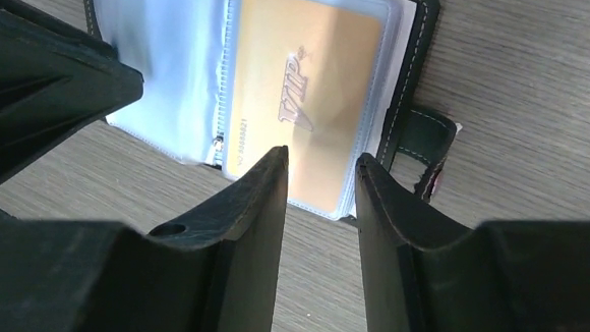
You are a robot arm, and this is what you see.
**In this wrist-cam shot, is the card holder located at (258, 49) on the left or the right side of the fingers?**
left

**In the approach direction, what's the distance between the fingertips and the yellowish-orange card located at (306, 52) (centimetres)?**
3.1cm

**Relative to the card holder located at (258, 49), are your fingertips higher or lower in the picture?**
lower

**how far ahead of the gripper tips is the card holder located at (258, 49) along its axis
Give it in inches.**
1.4in

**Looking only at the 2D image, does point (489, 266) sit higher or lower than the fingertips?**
lower

